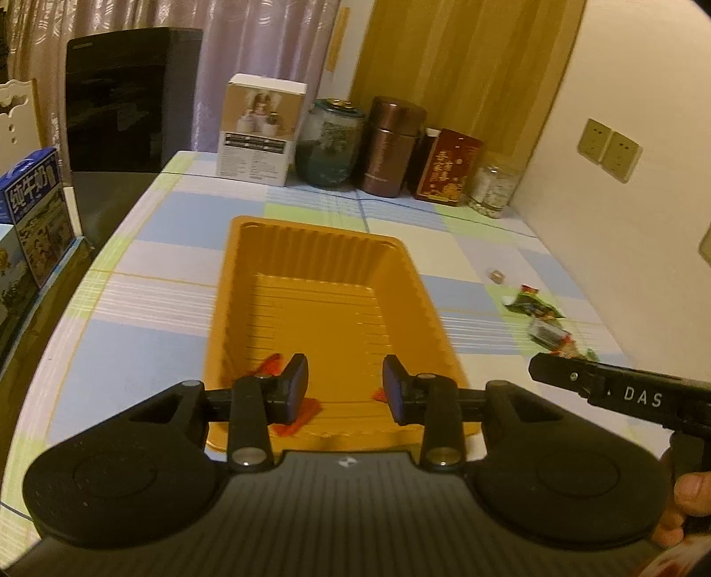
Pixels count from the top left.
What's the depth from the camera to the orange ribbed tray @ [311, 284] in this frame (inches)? 16.2 in
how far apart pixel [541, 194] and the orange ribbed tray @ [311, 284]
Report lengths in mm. 661 mm
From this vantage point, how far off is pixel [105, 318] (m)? 0.283 m
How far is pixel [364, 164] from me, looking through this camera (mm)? 641 mm
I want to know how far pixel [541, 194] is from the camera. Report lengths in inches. 28.2 in
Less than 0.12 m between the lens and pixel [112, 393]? no
